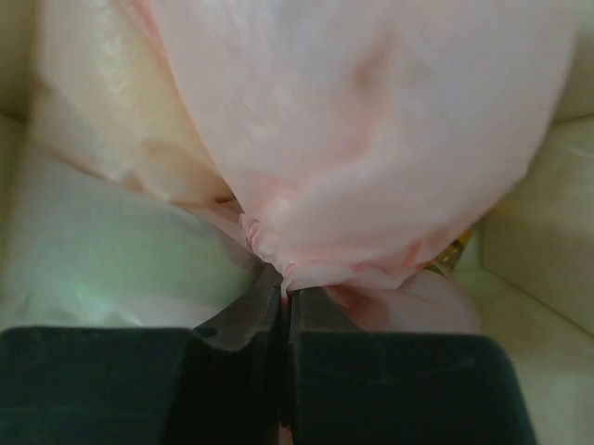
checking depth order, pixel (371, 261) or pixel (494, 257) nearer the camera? pixel (371, 261)
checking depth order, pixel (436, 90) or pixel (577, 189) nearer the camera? pixel (436, 90)
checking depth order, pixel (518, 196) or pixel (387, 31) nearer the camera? pixel (387, 31)
